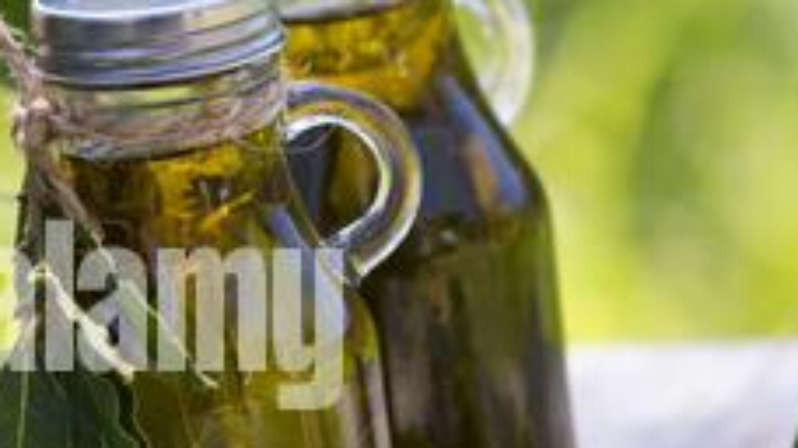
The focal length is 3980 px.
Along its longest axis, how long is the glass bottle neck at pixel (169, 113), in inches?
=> 1.5 in
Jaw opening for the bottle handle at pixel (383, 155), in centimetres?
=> 2.2 cm
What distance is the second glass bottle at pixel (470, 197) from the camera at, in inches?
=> 29.4 in
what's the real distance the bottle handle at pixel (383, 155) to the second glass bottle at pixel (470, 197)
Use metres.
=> 0.051 m
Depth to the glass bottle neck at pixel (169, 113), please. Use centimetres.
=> 66.0 cm
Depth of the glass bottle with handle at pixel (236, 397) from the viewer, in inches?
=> 26.3 in
